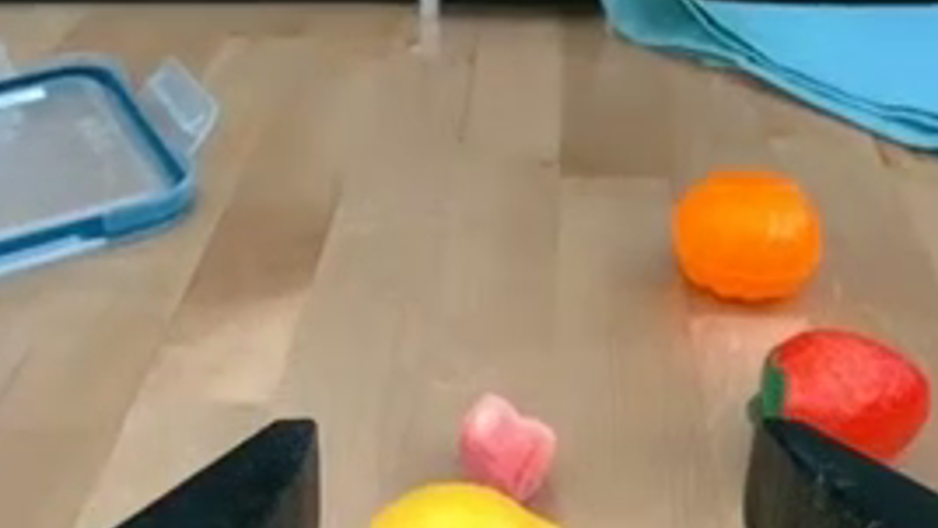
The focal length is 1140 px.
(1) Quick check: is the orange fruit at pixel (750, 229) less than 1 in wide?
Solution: nope
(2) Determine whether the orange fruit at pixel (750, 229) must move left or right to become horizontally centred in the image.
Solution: left
